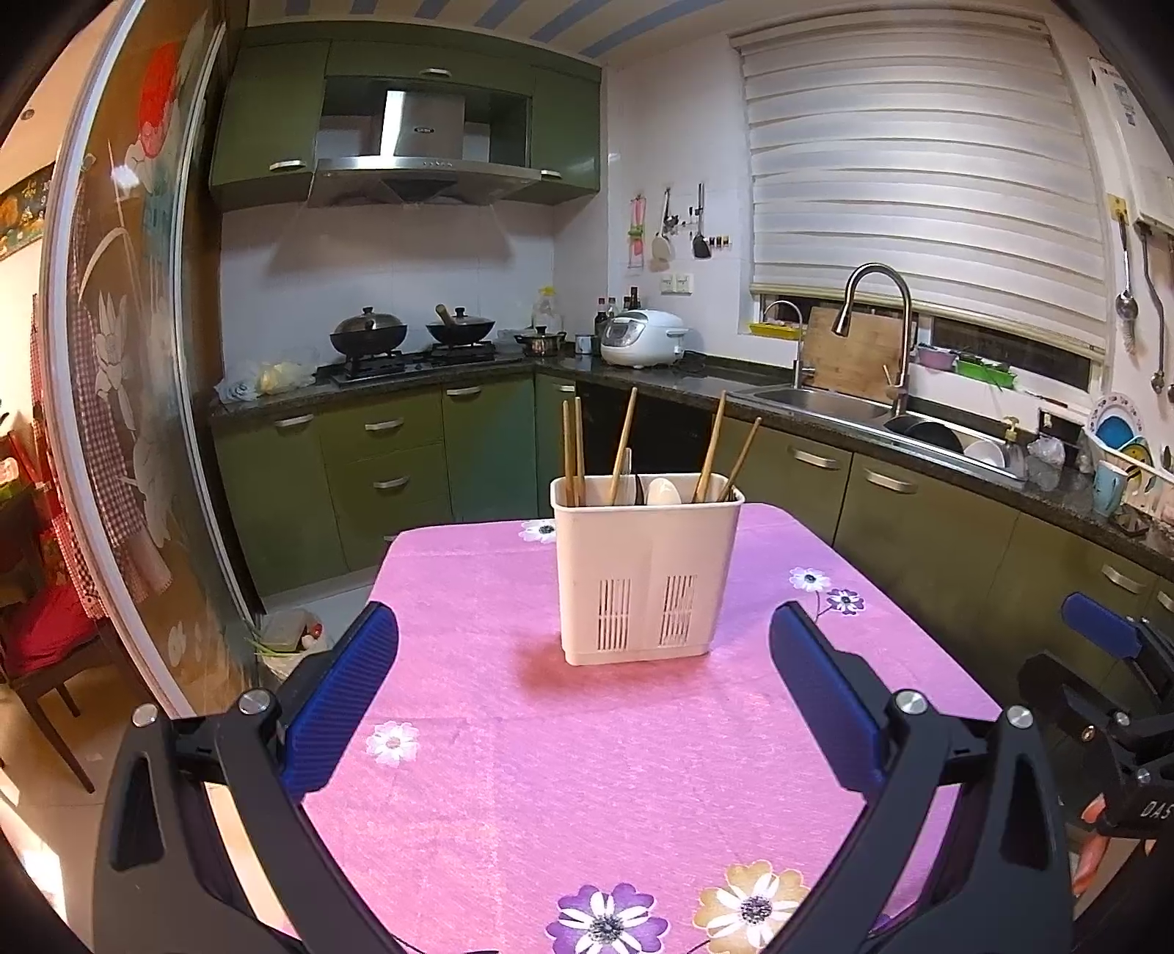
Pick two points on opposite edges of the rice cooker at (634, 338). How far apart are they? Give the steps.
Real size ≈ 32.9 cm
Opposite edges: (598, 339), (685, 337)
Apparent size = √((685 - 598)² + (339 - 337)²) = 87 px
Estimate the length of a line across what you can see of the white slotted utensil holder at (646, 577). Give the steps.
Real size ≈ 13.8 cm
Opposite edges: (558, 572), (728, 562)
Apparent size = √((728 - 558)² + (572 - 562)²) = 170 px
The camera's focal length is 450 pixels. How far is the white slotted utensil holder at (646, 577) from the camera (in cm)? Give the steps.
Distance from the camera = focal length · real size / apparent size = 450 · 13.8 / 170 = 36.5 cm
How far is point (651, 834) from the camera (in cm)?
22.3
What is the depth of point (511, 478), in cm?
191.7
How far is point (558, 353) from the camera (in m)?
2.09
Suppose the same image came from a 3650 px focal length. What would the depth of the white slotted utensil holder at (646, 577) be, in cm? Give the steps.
Distance from the camera = focal length · real size / apparent size = 3650 · 13.8 / 170 = 296.3 cm
